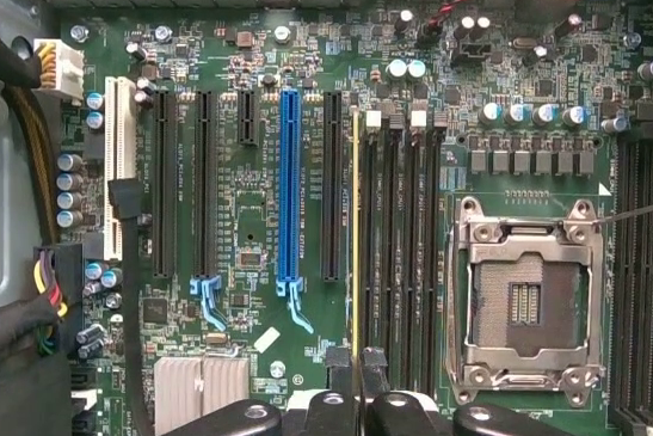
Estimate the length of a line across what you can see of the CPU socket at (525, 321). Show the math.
Real span ≈ 8.4 cm
Edges: (524, 390), (527, 219)
Span in pixels = sqrt((527 - 524)^2 + (390 - 219)^2) = 171 px
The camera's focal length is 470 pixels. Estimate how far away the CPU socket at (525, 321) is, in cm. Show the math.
Depth = focal length * real span / span in pixels = 470 * 8.4 / 171 = 23.1 cm
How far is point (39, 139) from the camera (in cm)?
21.7
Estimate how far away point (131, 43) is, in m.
0.221
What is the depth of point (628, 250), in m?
0.228
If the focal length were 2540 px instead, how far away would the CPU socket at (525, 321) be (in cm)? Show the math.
Depth = focal length * real span / span in pixels = 2540 * 8.4 / 171 = 124.8 cm
